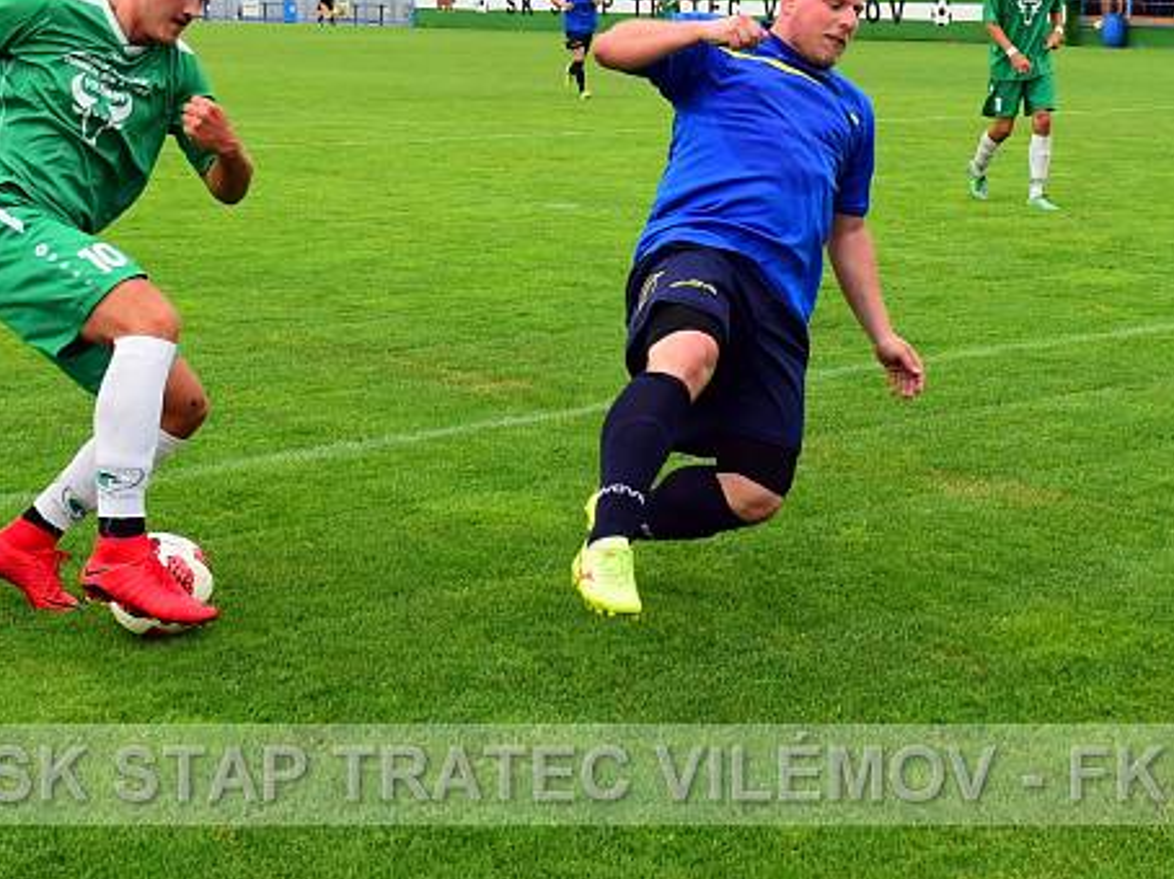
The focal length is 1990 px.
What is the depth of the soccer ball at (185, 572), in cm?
502.3
